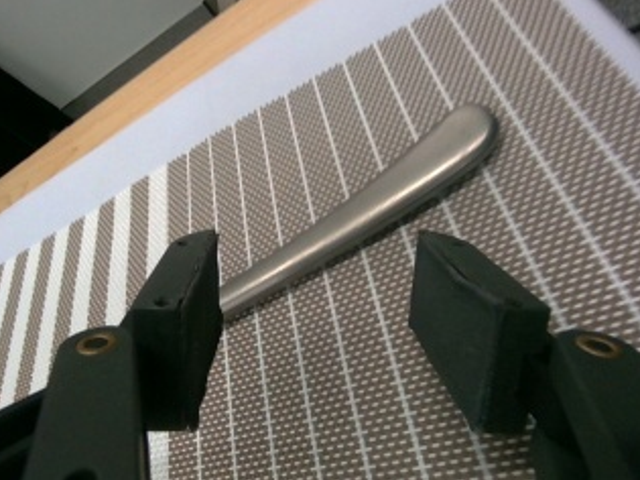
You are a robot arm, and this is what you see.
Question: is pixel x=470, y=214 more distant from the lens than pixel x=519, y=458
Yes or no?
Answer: Yes.

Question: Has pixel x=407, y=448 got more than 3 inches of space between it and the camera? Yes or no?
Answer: Yes.

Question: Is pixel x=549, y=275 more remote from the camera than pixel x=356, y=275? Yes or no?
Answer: No.

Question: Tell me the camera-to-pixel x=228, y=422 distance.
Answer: 5.1 inches.

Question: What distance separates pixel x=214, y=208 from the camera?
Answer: 6.7 inches.

